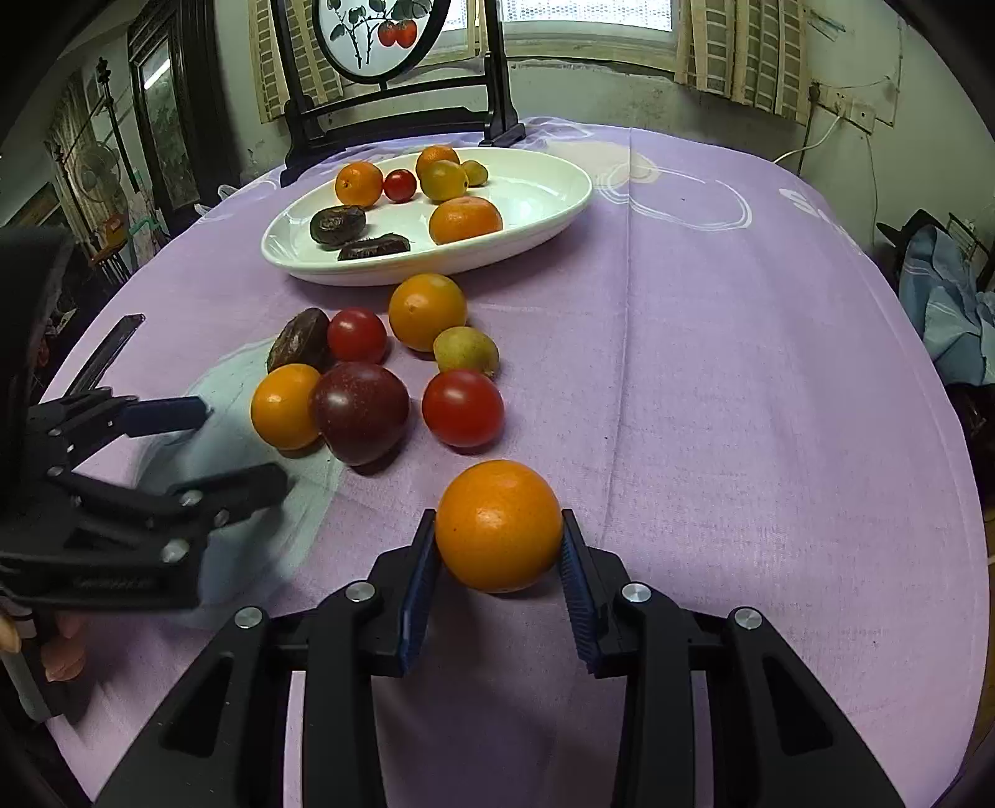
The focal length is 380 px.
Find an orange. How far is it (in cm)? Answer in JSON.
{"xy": [499, 526], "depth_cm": 9.5}
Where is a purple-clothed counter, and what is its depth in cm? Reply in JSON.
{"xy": [716, 386], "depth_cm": 15.3}
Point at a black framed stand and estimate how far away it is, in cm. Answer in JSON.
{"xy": [415, 127], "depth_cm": 41.0}
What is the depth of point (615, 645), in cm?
6.4
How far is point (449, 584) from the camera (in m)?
0.118
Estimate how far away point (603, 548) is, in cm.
12.0
